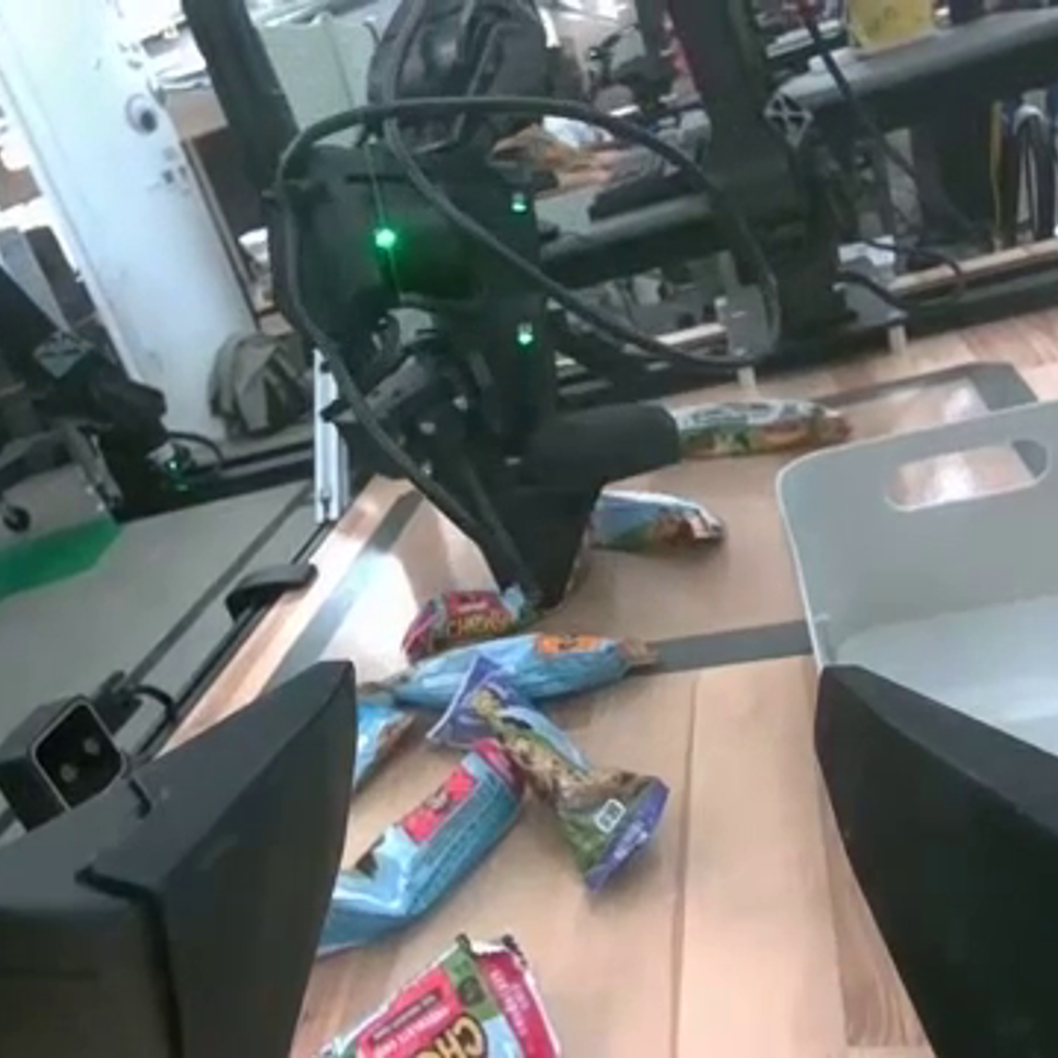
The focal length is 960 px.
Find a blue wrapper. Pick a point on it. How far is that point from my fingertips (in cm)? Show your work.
Where the fingertips would meet: at (590, 697), depth ~ 10.9 cm
Blue wrapper: at (433, 847), depth ~ 32.2 cm
Forward = object depth - fingertip depth = 32.2 - 10.9 = 21.3 cm
Right of the fingertips ~ -3.2 cm
Down from the fingertips ~ 8.7 cm
Total distance = sqrt(forward**2 + right**2 + down**2) = sqrt(21.3**2 + (-3.2)**2 + 8.7**2) = 23.2 cm
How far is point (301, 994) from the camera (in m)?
0.088
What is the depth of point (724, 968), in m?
0.271
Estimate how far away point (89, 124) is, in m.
3.450
